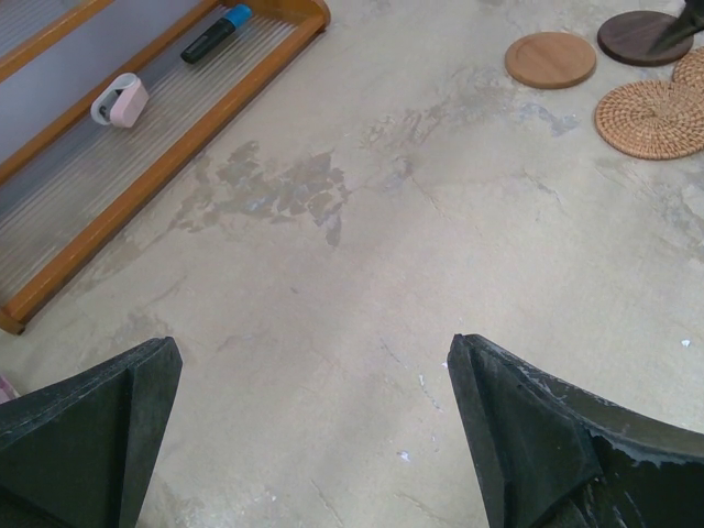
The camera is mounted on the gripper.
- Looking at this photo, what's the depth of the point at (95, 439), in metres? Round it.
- 0.10 metres
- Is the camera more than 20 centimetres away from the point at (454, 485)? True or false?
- true
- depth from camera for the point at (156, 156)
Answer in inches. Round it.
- 20 inches
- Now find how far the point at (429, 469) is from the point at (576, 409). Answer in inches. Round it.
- 10 inches
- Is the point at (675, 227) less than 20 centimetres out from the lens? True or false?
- false
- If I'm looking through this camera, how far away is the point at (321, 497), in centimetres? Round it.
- 31 centimetres
